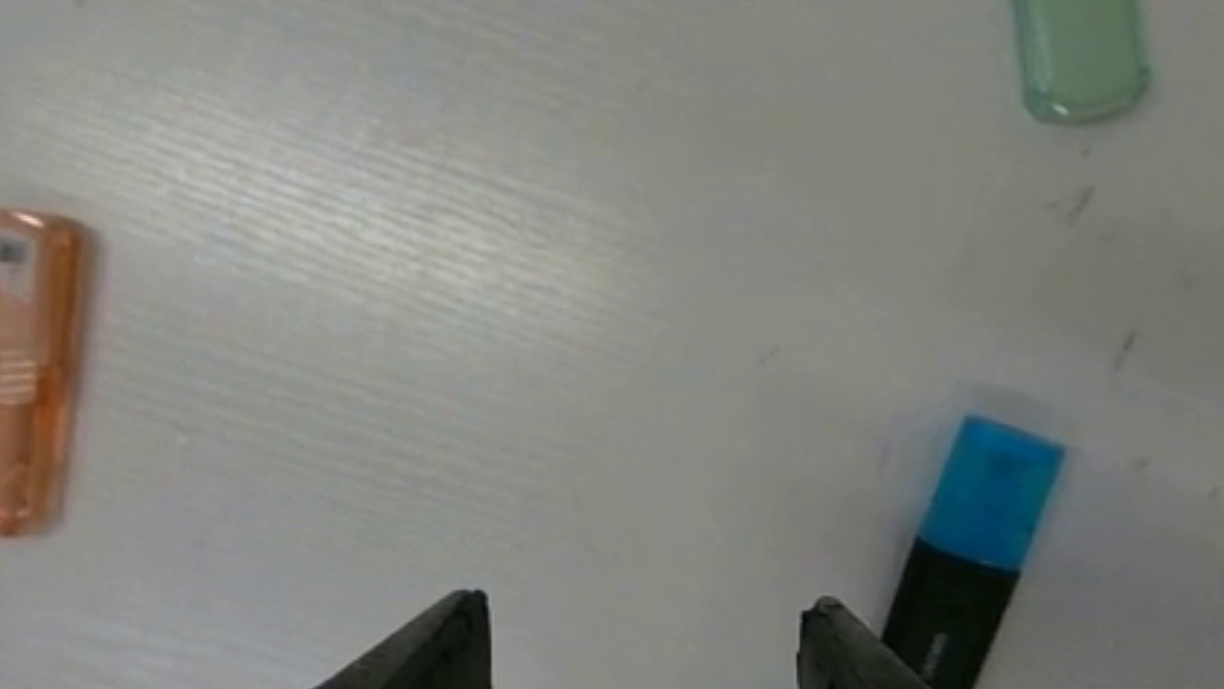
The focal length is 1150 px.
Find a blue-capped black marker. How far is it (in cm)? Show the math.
Position in the image: (966, 556)
Opposite edges: (915, 539), (1016, 577)
Span in pixels = √((1016 - 915)² + (577 - 539)²) = 108 px
True span ≈ 2.6 cm
Depth = focal length × true span / span in pixels = 1150 × 2.6 / 108 = 27.7 cm
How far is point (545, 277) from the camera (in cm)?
28.6
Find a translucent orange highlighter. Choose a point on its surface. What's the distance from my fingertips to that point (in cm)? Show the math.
Where the fingertips would meet: at (640, 621), depth ≈ 14.9 cm
Translucent orange highlighter: at (24, 257), depth ≈ 28.2 cm
Forward = object depth - fingertip depth = 28.2 - 14.9 = 13.3 cm
Right of the fingertips ≈ -15.9 cm
Down from the fingertips ≈ -7.3 cm
Distance = √(forward² + right² + down²) = √(13.3² + (-15.9)² + (-7.3)²) = 22.0 cm
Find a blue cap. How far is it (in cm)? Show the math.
Position in the image: (998, 475)
Opposite edges: (966, 560), (1016, 430)
Span in pixels = √((1016 - 966)² + (560 - 430)²) = 139 px
True span ≈ 3.3 cm
Depth = focal length × true span / span in pixels = 1150 × 3.3 / 139 = 27.3 cm
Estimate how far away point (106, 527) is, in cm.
30.5
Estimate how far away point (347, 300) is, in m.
0.291
